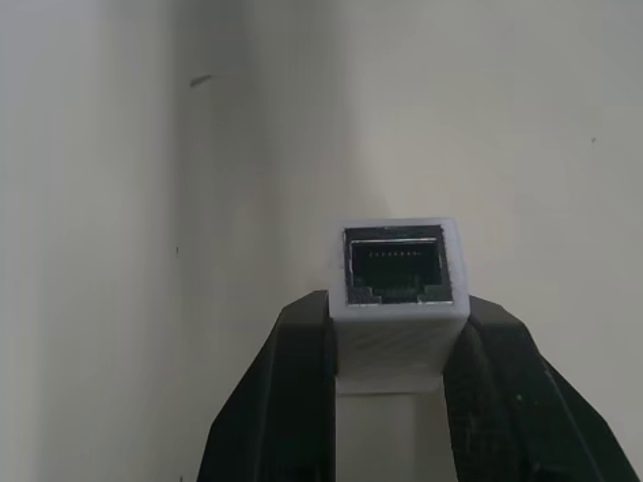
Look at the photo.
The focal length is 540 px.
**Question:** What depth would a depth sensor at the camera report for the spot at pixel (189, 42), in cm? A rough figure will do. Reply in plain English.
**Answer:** The distance from the camera to the spot at pixel (189, 42) is 15 centimetres.

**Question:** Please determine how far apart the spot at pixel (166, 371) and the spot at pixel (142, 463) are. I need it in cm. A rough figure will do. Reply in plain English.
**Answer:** The straight-line distance between the spot at pixel (166, 371) and the spot at pixel (142, 463) is 2 centimetres.

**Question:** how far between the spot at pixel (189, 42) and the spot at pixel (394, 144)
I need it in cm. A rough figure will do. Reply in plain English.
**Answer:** The spot at pixel (189, 42) and the spot at pixel (394, 144) sit about 6 centimetres from each other.

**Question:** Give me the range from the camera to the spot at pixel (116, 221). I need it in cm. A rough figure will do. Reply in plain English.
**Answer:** In camera coordinates, the spot at pixel (116, 221) has a depth of 13 centimetres.

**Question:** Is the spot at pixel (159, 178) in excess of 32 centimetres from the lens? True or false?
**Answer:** false

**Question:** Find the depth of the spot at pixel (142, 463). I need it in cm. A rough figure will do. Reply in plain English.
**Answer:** The depth of the spot at pixel (142, 463) is 11 centimetres.

